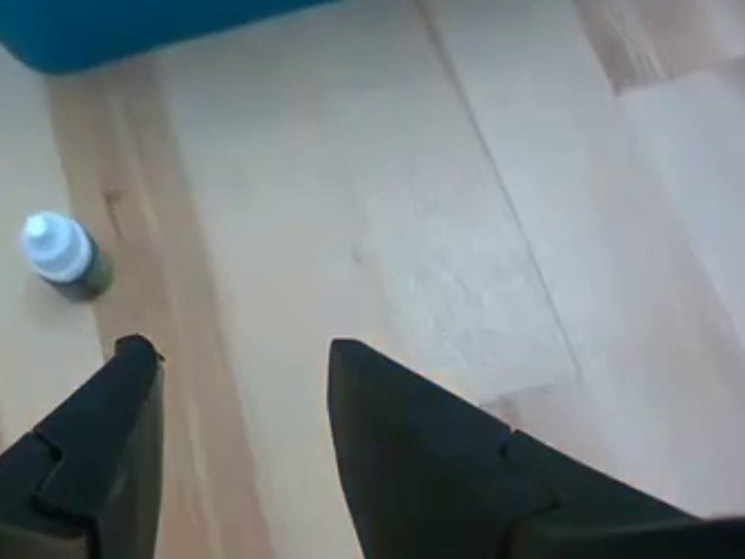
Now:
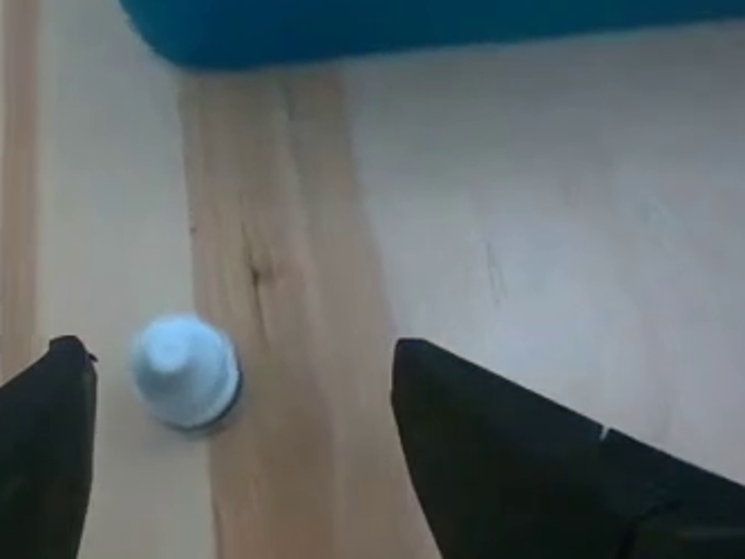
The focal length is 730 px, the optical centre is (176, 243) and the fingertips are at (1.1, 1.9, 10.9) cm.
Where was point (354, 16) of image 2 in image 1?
[147, 24]
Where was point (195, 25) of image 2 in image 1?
[50, 48]
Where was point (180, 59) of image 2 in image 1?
[43, 69]
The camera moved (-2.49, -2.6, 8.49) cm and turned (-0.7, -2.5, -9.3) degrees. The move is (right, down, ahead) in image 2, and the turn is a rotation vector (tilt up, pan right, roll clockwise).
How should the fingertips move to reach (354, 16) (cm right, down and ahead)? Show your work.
Match in image 1: (147, 24)
Lens distortion: small
Without the rotation = (147, 24) rotated by (0.7, 2.5, 9.3) degrees = (215, 15)
Parallax in x = 215 − 354 = -139 px
Pixels from centre = 215 − 176 = 39 px
Depth = (focal length × move right − pixels from centre × move ahead) ÷ parallax = (730 × (-2.49) − 39 × 8.49) ÷ (-139) = (-1817.7 − 331.11) ÷ (-139) = -2148.81 ÷ (-139) = 15.5 cm
Right of the camera = (x − centre x) × depth ÷ focal length = (354 − 176) × 15.5 ÷ 730 = 3.8 cm
Down from the camera = (y − centre y) × depth ÷ focal length = (16 − 243) × 15.5 ÷ 730 = -4.8 cm
From the fingertips = (right, down, depth) − fingertips = (3.8, -4.8, 15.5) − (1.1, 1.9, 10.9) = (2.7, -6.7, 4.6) cm
If I closed now, would that point be between the fingertips? no
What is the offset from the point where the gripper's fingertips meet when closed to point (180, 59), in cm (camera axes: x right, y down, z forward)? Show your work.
Match in image 1: (43, 69)
Lens distortion: small
Without the rotation = (43, 69) rotated by (0.7, 2.5, 9.3) degrees = (106, 44)
Parallax in x = 106 − 180 = -74 px
Pixels from centre = 106 − 176 = -70 px
Depth = (focal length × move right − pixels from centre × move ahead) ÷ parallax = (730 × (-2.49) − (-70) × 8.49) ÷ (-74) = (-1817.7 − (-594.3)) ÷ (-74) = -1223.4 ÷ (-74) = 16.5 cm
Right of the camera = (x − centre x) × depth ÷ focal length = (180 − 176) × 16.5 ÷ 730 = 0.1 cm
Down from the camera = (y − centre y) × depth ÷ focal length = (59 − 243) × 16.5 ÷ 730 = -4.2 cm
From the fingertips = (right, down, depth) − fingertips = (0.1, -4.2, 16.5) − (1.1, 1.9, 10.9) = (-1.0, -6.1, 5.6) cm
If I closed now, would that point be between the fingertips? no
